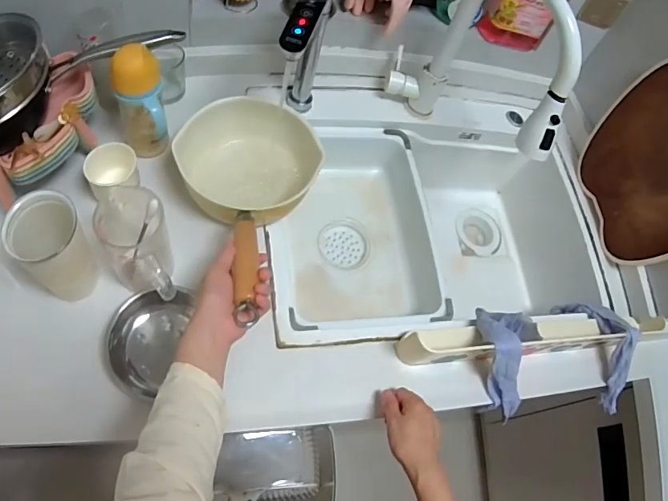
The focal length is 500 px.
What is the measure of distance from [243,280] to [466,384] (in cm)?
34.1

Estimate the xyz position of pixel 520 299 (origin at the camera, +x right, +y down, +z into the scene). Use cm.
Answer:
(37.9, 8.4, 95.2)

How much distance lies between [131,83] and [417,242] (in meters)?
0.523

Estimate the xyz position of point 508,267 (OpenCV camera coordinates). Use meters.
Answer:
(0.369, 0.022, 1.001)

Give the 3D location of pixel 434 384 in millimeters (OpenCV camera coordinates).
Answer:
(137, 171, 632)

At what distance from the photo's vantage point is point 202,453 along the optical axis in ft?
1.305

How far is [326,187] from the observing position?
0.860m

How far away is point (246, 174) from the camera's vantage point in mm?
703

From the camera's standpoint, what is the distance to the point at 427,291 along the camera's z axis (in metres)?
0.810

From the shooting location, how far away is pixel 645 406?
0.737m

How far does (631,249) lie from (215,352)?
0.726 metres

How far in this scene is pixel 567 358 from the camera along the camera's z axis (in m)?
0.712

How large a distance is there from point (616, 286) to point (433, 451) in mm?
520

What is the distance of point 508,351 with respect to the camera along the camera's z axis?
0.606m

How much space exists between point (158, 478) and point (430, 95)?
2.316 ft

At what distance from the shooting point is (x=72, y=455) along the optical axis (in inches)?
48.01

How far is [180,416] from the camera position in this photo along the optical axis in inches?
15.84
